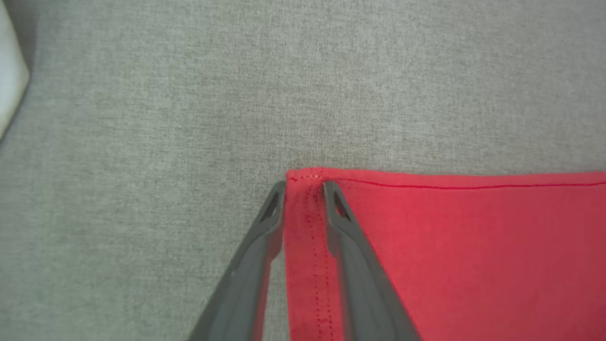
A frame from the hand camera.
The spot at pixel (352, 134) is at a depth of 10.4 cm.
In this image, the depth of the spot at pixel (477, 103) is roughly 11.2 cm.
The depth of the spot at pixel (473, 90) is 11.2 cm.
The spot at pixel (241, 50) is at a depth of 10.4 cm.
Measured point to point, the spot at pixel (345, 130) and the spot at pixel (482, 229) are 7.6 cm apart.
